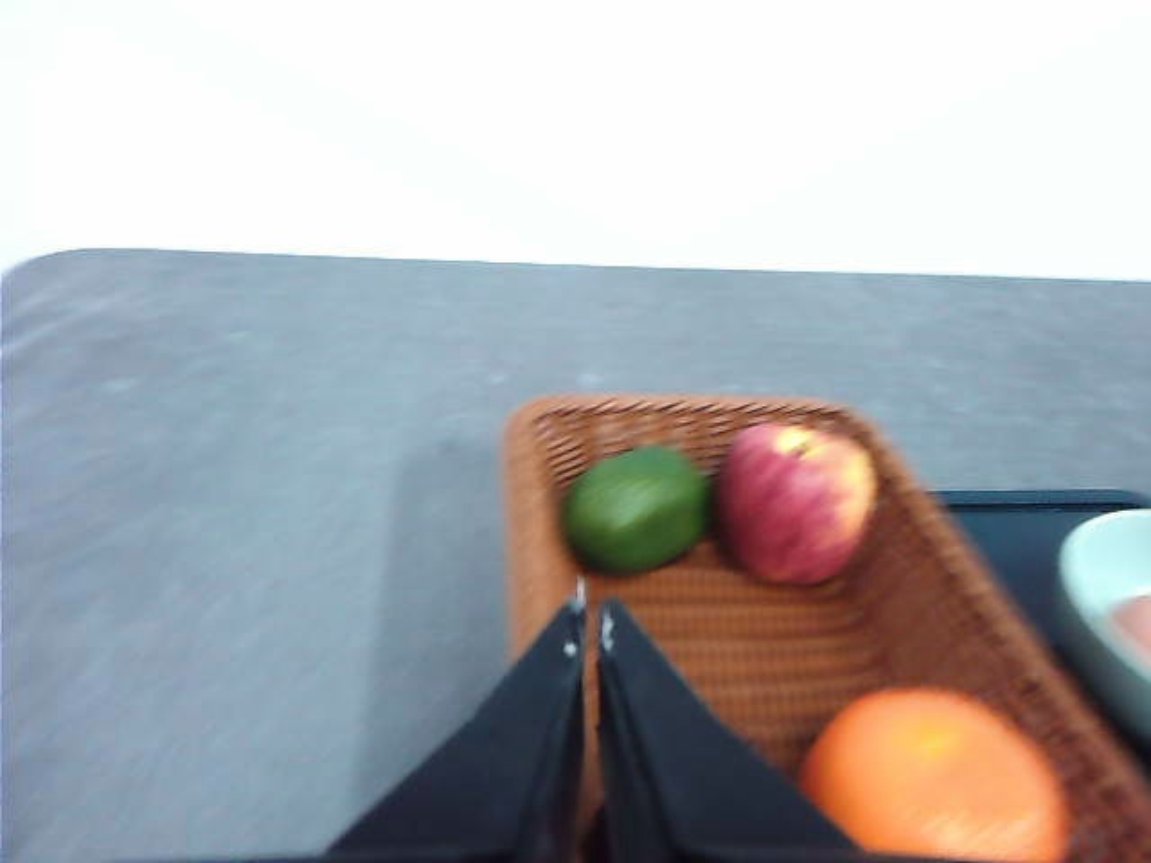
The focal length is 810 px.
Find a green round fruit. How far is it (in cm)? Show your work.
Pixel: (637, 507)
Edges: (565, 533), (707, 488)
Apparent span = sqrt((707 - 565)^2 + (533 - 488)^2) = 149 px
True span ≈ 7.1 cm
Depth = focal length * true span / apparent span = 810 * 7.1 / 149 = 38.6 cm
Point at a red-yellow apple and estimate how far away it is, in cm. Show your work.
Pixel: (797, 486)
Edges: (718, 486), (866, 523)
Apparent span = sqrt((866 - 718)^2 + (523 - 486)^2) = 153 px
True span ≈ 6.9 cm
Depth = focal length * true span / apparent span = 810 * 6.9 / 153 = 36.5 cm
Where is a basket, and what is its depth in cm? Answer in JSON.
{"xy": [777, 655], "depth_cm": 36.5}
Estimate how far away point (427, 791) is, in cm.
7.7
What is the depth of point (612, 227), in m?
0.726
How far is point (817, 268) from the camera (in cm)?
77.2
